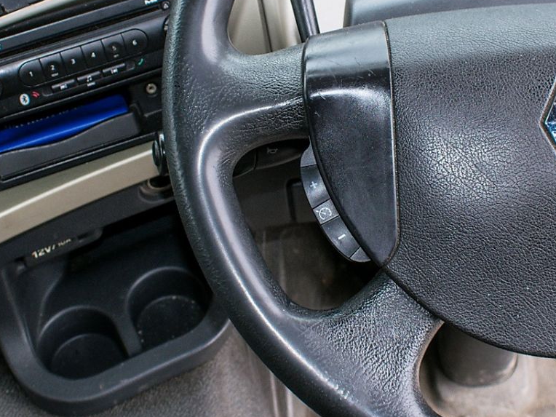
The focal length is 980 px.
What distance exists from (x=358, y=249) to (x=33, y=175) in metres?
0.57

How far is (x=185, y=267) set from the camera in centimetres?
154

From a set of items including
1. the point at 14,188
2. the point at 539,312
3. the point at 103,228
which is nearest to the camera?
the point at 539,312

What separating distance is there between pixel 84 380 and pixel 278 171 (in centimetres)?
41

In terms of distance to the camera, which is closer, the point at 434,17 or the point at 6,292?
the point at 434,17

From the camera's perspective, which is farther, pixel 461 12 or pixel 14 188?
pixel 14 188

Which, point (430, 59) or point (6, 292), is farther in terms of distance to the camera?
point (6, 292)

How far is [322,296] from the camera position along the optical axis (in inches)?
68.4

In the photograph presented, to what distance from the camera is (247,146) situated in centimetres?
78

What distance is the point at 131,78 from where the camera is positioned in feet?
3.78

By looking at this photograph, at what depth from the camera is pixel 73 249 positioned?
1.41 m

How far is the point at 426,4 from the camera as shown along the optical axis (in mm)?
923

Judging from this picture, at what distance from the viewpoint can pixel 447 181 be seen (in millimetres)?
744

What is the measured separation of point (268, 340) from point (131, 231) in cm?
83

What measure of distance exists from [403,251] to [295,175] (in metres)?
0.64

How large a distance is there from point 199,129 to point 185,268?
79 cm

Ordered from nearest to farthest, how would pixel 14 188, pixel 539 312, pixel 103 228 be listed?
pixel 539 312 < pixel 14 188 < pixel 103 228

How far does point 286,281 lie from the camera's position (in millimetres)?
1712

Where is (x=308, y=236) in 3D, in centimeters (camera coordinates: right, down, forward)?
(5, 5, 172)

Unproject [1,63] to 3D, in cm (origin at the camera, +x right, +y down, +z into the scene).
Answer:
(-31, -16, 108)

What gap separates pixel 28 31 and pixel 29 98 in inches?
3.2

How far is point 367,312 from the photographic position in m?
0.75

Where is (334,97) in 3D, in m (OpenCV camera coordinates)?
(0.04, -0.09, 0.76)
